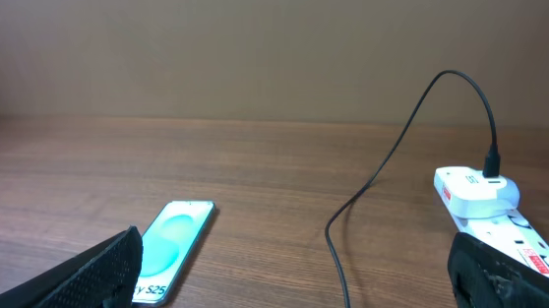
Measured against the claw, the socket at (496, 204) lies right.
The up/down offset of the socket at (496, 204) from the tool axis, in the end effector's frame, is 13 cm down.
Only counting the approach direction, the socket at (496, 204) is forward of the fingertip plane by 19 cm.
